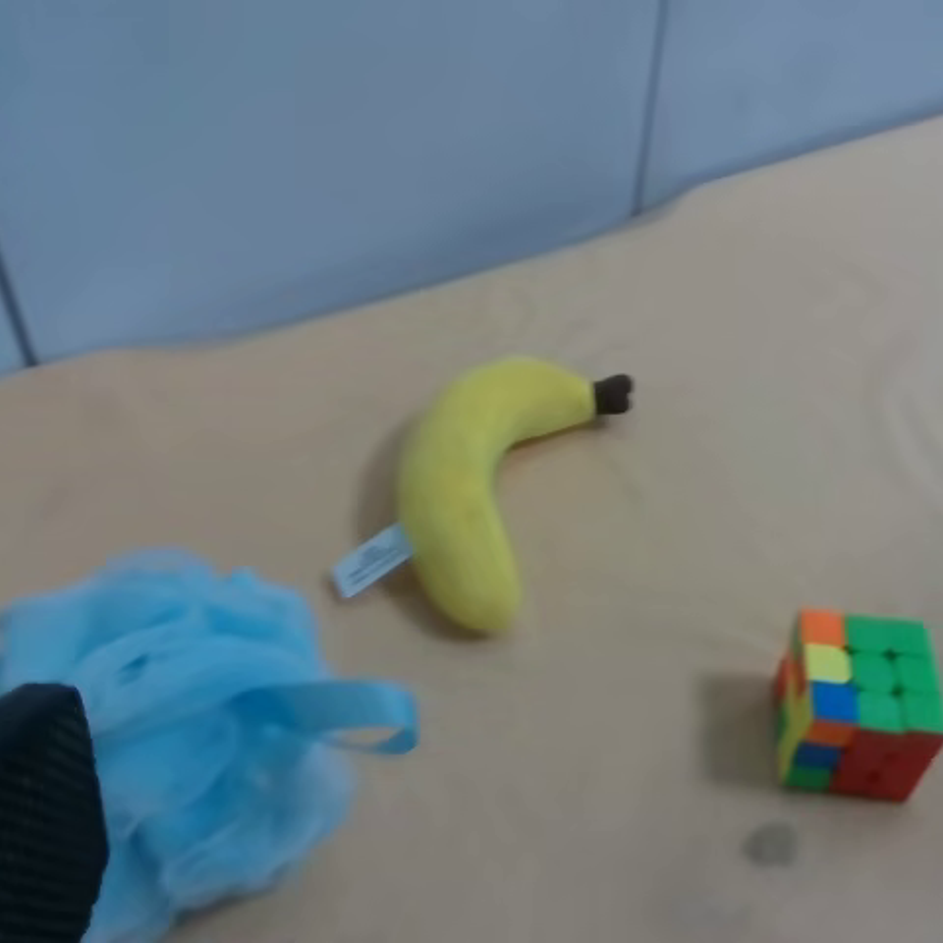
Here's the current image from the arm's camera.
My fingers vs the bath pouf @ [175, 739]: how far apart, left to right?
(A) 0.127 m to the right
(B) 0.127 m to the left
B

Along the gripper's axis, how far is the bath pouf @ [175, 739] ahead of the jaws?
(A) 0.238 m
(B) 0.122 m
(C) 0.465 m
A

